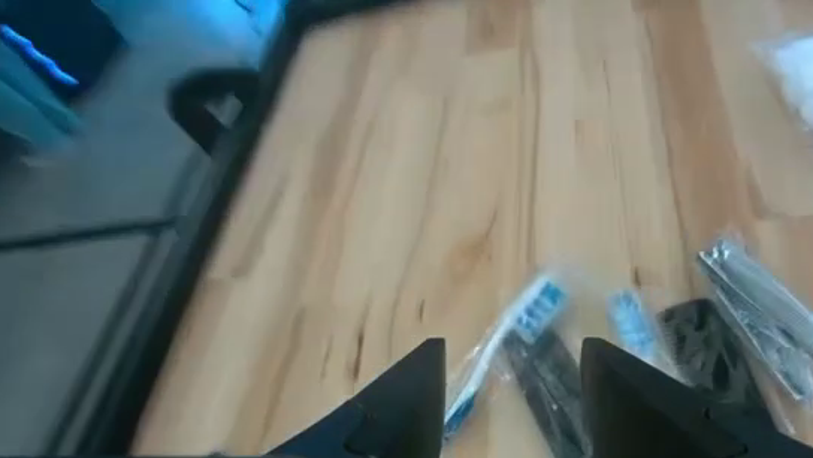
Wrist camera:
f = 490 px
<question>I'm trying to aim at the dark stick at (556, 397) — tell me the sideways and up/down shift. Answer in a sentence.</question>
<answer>Depth aside, aligning with the dark stick at (556, 397) needs a move of 2.7 centimeters to the right and 7.5 centimeters down.</answer>
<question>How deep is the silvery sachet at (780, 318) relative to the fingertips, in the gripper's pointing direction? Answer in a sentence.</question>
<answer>Along the gripper's pointing direction, the silvery sachet at (780, 318) lies ahead of the fingertips by 9.3 centimeters.</answer>
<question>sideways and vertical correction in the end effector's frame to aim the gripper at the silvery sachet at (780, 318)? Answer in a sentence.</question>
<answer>The alignment correction needed for the silvery sachet at (780, 318) in gripper coordinates is 12.1 centimeters to the right and 3.3 centimeters down.</answer>
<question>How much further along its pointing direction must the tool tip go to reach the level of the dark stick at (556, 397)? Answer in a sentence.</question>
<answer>In the gripper's forward direction, the gap from the tips to the dark stick at (556, 397) measures 9.6 centimeters.</answer>
